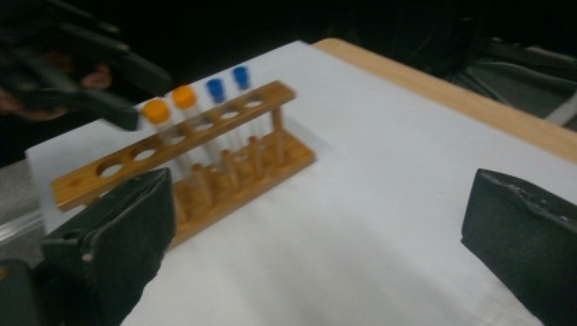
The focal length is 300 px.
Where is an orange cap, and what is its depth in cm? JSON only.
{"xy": [155, 110], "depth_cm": 24.3}
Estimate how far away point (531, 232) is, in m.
0.07
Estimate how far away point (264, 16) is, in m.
1.28
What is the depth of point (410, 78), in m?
0.53
